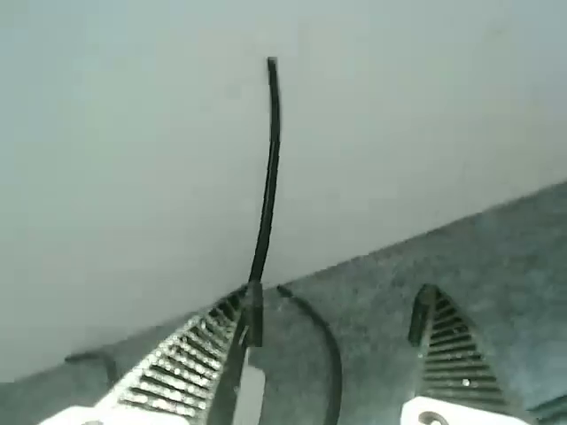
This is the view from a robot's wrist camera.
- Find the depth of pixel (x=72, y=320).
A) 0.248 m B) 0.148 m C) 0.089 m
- A
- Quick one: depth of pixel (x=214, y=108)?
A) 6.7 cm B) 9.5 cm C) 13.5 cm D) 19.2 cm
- D
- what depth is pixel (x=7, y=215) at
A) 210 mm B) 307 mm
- A
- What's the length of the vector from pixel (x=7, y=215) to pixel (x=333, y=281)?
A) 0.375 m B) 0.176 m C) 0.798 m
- B
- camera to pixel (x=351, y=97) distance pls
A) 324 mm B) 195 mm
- B
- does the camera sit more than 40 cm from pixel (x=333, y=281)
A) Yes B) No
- B
